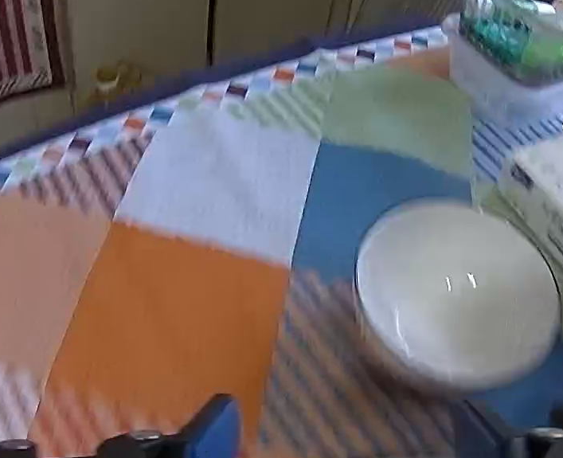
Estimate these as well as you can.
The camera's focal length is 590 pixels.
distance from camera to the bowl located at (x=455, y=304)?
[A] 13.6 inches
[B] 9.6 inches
A
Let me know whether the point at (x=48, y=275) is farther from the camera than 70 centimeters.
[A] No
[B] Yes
A
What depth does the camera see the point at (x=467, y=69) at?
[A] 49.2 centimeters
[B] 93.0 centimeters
A
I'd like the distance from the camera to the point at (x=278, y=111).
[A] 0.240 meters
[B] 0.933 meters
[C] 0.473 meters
C
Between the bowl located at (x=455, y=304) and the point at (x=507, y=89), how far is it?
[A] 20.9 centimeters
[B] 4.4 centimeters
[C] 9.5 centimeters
A
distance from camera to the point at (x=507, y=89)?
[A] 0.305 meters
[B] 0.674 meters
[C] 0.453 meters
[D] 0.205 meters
C
